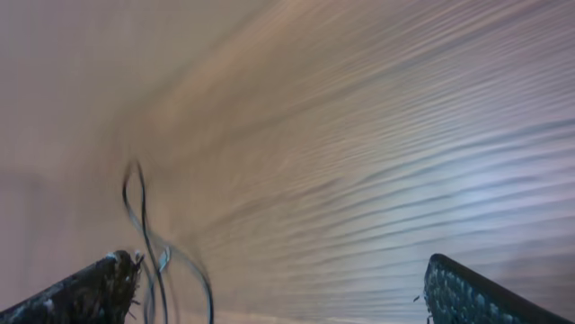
<question>Between the point at (x=307, y=174) and the point at (x=164, y=310), what's the distance (mm)? No need to be exact.</question>
<answer>around 289 mm</answer>
<question>Is distance camera to the point at (x=214, y=258) smaller than 200 mm? Yes or no?</question>
<answer>no</answer>
<question>Is the point at (x=464, y=193) further away from the camera than the point at (x=307, y=174)? Yes or no?</question>
<answer>no</answer>
